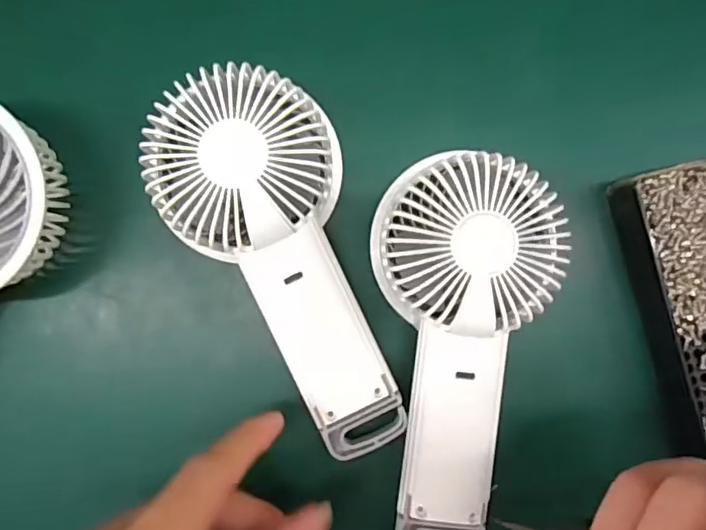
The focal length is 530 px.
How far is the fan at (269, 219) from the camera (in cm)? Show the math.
Endpoints: (164, 93), (404, 431)
Physical span ≈ 18.8 cm
Apparent span = sqrt((404 - 164)^2 + (431 - 93)^2) = 415 px
Depth = focal length * physical span / apparent span = 530 * 18.8 / 415 = 24.0 cm
